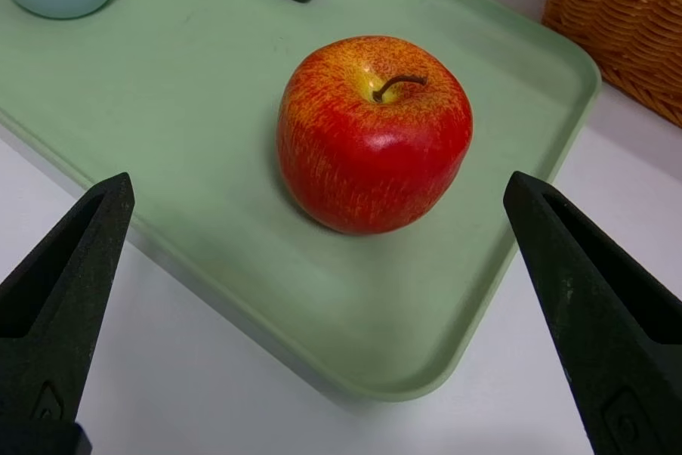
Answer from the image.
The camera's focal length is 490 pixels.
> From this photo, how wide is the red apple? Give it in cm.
approximately 7.2 cm
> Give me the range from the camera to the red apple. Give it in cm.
approximately 17.0 cm
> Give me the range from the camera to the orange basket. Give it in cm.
approximately 25.7 cm
